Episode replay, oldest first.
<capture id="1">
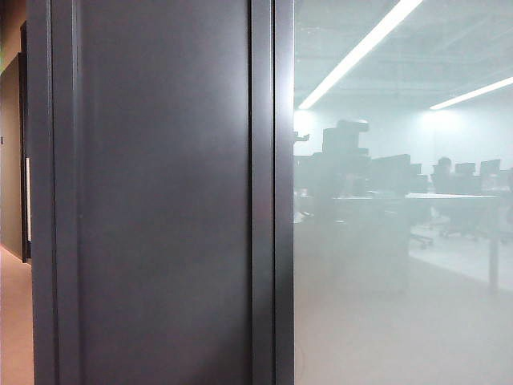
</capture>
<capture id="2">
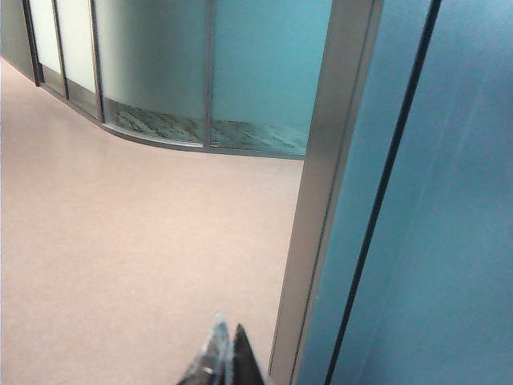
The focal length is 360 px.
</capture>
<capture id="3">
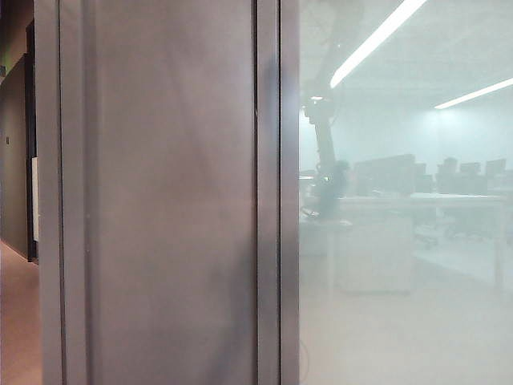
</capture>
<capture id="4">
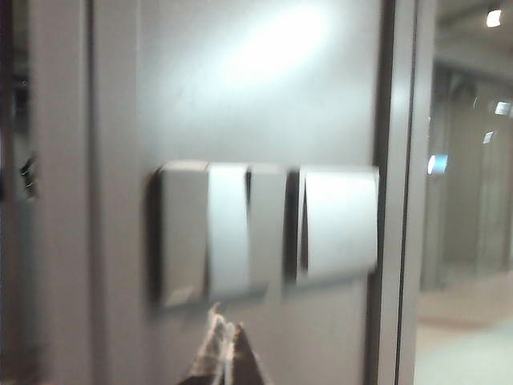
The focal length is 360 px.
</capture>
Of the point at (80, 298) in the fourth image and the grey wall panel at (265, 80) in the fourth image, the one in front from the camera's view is the point at (80, 298) in the fourth image.
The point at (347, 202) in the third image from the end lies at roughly 21.6 centimeters from the camera.
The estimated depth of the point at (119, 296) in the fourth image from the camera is 21.1 centimeters.
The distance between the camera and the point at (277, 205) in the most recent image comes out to 26.9 centimeters.
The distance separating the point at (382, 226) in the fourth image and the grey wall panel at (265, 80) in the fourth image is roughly 17.3 centimeters.
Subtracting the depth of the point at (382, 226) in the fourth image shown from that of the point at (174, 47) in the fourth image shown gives -11.4 centimeters.
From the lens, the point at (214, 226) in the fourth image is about 23.7 centimeters away.
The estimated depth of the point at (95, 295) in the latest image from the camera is 20.3 centimeters.
